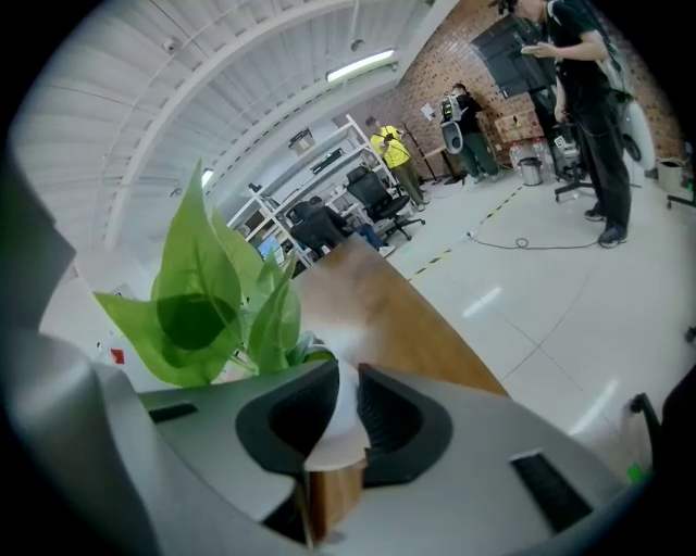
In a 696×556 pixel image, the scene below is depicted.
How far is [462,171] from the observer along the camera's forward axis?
9.067 ft

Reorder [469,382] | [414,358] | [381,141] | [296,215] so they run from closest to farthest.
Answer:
[469,382], [414,358], [296,215], [381,141]

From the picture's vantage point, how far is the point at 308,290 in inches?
22.35

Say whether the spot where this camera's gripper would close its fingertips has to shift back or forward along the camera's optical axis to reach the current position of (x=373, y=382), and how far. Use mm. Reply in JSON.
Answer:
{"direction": "back", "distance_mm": 19}

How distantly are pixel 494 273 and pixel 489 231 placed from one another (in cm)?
58.9

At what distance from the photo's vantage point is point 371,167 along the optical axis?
8.416ft

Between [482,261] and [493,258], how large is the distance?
0.293ft

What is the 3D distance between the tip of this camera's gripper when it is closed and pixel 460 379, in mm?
116

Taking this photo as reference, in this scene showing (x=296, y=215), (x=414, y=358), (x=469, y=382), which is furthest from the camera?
(x=296, y=215)

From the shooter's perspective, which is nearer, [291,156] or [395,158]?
[395,158]

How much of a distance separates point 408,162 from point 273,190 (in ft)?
8.281

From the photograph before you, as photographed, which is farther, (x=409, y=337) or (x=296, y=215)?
(x=296, y=215)

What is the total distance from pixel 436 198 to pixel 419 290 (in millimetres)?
2379

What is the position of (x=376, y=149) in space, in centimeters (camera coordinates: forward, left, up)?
(235.9, -48.1, 216.2)

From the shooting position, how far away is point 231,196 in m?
2.859

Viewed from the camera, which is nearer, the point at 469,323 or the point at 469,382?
the point at 469,382

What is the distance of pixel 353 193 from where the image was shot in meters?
2.237

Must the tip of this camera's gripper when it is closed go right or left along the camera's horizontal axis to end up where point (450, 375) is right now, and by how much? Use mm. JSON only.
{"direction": "right", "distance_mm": 103}

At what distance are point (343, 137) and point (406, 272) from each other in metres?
2.773

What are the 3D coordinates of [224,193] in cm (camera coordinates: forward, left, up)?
(270.4, 254.6, 170.9)

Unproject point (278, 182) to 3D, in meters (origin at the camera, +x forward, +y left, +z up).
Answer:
(2.608, 1.253, 1.695)

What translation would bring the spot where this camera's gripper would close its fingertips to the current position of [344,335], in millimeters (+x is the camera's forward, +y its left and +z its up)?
(165, 0, -47)

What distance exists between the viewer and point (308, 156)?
239.3 centimetres

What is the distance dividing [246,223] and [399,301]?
3791 millimetres

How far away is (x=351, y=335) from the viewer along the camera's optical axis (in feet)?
0.854

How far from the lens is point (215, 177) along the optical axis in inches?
93.24

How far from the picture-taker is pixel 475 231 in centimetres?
139.8
